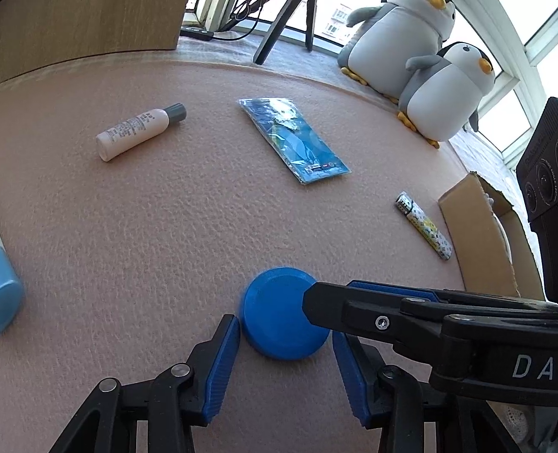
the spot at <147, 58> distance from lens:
0.23 meters
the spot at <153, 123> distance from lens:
0.15 meters
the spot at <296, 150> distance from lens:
0.20 meters
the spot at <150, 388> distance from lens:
0.07 meters
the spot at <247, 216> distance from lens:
0.16 meters
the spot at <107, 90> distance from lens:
0.18 meters
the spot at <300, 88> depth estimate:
0.29 meters
